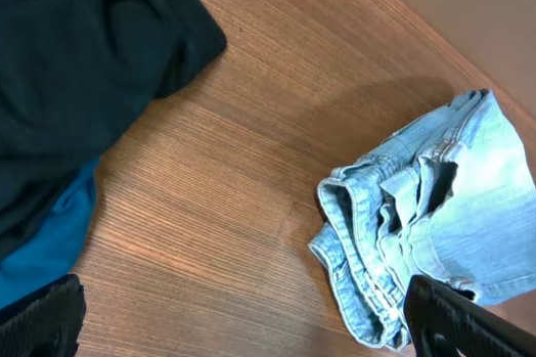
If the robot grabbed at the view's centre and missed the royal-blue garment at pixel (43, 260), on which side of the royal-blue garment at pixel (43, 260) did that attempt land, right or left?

Right

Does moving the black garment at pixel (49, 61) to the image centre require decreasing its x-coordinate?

No

